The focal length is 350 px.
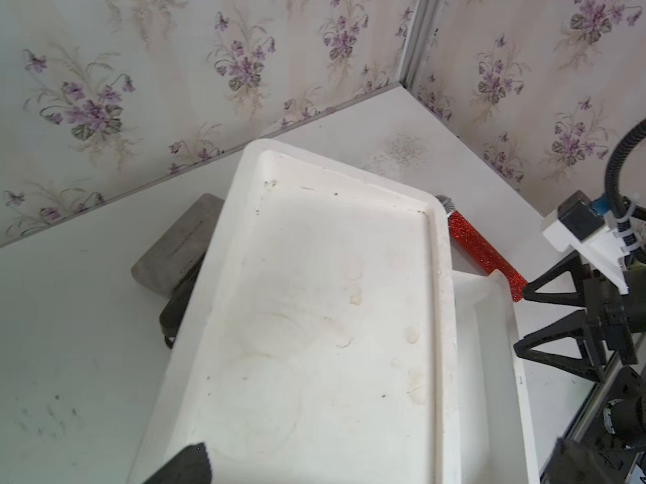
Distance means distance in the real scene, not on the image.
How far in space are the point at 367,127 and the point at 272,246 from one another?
54.3 centimetres

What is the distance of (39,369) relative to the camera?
0.49 m

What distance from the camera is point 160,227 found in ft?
1.99

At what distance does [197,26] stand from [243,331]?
0.47 meters

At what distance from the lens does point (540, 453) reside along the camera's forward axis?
0.45 meters

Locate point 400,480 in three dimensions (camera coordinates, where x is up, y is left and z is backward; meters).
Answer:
(-0.152, -0.052, -0.226)

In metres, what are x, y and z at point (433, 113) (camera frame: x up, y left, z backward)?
(0.323, -0.298, -0.923)

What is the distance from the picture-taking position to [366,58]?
80.9 cm

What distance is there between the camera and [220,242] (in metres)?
0.30

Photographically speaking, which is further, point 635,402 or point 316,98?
point 316,98

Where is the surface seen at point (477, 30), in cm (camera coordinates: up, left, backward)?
(42.8, -33.5, -73.5)

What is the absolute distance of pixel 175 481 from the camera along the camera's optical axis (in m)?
0.08

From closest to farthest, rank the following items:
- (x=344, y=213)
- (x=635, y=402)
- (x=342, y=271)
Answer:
(x=342, y=271) < (x=344, y=213) < (x=635, y=402)

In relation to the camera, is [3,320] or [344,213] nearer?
[344,213]

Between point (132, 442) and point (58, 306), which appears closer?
point (132, 442)

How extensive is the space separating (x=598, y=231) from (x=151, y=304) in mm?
553

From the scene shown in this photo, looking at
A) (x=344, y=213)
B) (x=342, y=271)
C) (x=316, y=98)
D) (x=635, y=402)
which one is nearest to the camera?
(x=342, y=271)

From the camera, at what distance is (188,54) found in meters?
0.58

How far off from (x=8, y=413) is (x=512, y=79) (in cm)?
95.0

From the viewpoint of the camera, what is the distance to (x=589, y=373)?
287mm

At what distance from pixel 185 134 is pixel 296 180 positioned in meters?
0.39

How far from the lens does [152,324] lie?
0.52 m

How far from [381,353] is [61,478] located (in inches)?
15.60
